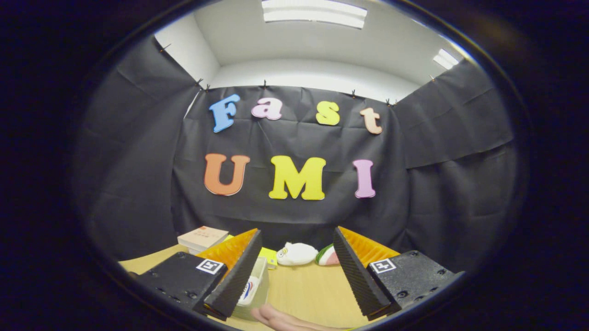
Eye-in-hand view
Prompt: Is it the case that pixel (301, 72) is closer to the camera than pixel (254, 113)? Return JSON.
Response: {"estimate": false}

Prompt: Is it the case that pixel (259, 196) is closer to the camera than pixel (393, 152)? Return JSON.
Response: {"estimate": true}

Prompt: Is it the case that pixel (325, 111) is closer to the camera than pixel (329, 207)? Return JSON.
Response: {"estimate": false}

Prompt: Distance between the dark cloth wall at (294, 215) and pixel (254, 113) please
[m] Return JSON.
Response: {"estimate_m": 0.88}

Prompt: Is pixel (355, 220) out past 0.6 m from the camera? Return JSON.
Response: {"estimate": true}

